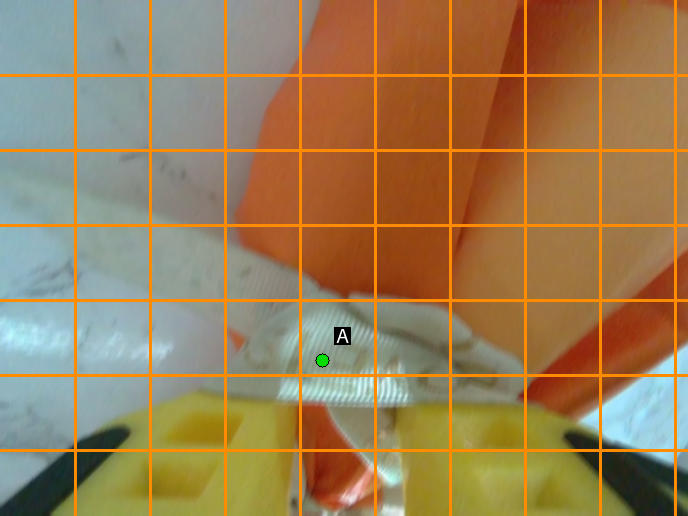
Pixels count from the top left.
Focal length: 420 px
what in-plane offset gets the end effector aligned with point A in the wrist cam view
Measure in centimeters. 0.4cm to the left / 2.1cm up
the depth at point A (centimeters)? Approx. 7.3cm
